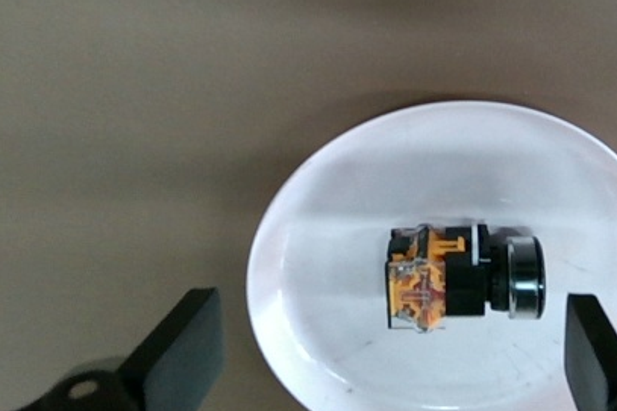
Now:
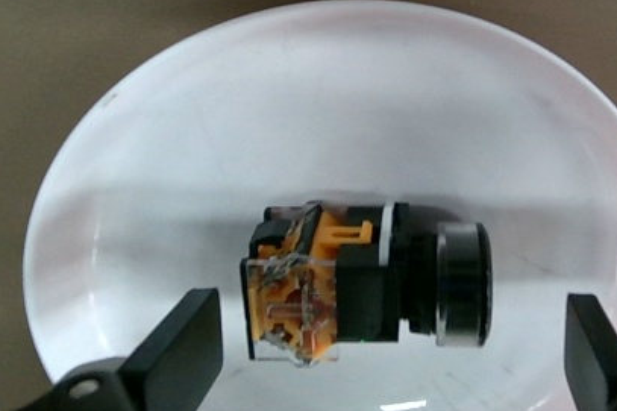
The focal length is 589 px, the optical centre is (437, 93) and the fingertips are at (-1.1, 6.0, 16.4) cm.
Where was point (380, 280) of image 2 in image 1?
[473, 275]
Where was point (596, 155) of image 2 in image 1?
[612, 189]
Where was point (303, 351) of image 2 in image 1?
[422, 322]
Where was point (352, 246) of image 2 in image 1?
[453, 253]
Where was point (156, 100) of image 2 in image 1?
[325, 163]
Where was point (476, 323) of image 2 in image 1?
[535, 304]
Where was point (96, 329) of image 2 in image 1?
[282, 309]
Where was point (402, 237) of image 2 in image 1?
[485, 247]
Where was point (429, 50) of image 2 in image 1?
[499, 125]
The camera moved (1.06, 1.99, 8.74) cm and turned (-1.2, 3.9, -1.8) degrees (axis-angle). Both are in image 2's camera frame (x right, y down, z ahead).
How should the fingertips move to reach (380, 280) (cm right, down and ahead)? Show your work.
In image 1: (473, 275)
Lens distortion: small
With the camera's turn undone = (473, 275) rotated by (1.2, -3.9, 1.8) degrees = (427, 262)
Parallax in x = 427 - 380 = 47 px
Pixels from centre = 427 - 437 = -10 px
Depth = (focal length * move right - pixels from centre * move ahead) / parallax = (589 * 1.06 - (-10) * 8.74) / 47 = (624.34 - (-87.4)) / 47 = 711.74 / 47 = 15.1 cm
Right of the camera = (x - centre x) * depth / focal length = (380 - 437) * 15.1 / 589 = -1.5 cm
Down from the camera = (y - centre y) * depth / focal length = (280 - 93) * 15.1 / 589 = 4.8 cm
From the fingertips = (right, down, depth) - fingertips = (-1.5, 4.8, 15.1) - (-1.1, 6.0, 16.4) = (-0.4, -1.2, -1.3) cm
Between the fingers? maybe
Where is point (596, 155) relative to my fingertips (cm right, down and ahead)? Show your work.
In image 1: (612, 189)
Lens distortion: small
With the camera's turn undone = (612, 189) rotated by (1.2, -3.9, 1.8) degrees = (566, 180)
Parallax in x = 566 - 596 = -30 px
Pixels from centre = 566 - 437 = 129 px
Depth = (focal length * move right - pixels from centre * move ahead) / parallax = (589 * 1.06 - 129 * 8.74) / (-30) = (624.34 - 1127.46) / (-30) = -503.12 / (-30) = 16.8 cm
Right of the camera = (x - centre x) * depth / focal length = (596 - 437) * 16.8 / 589 = 4.5 cm
Down from the camera = (y - centre y) * depth / focal length = (155 - 93) * 16.8 / 589 = 1.8 cm
From the fingertips = (right, down, depth) - fingertips = (4.5, 1.8, 16.8) - (-1.1, 6.0, 16.4) = (5.6, -4.2, 0.4) cm
Between the fingers? no
